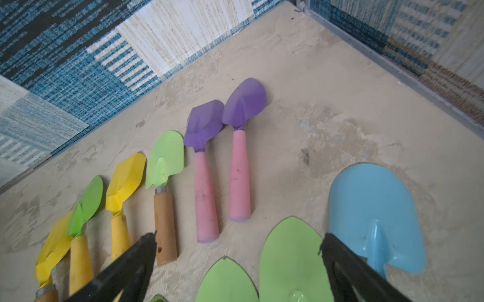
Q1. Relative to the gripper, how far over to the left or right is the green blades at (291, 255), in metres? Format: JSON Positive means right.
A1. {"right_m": 0.052}

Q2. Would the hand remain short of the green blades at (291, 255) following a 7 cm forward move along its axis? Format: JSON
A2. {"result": false}

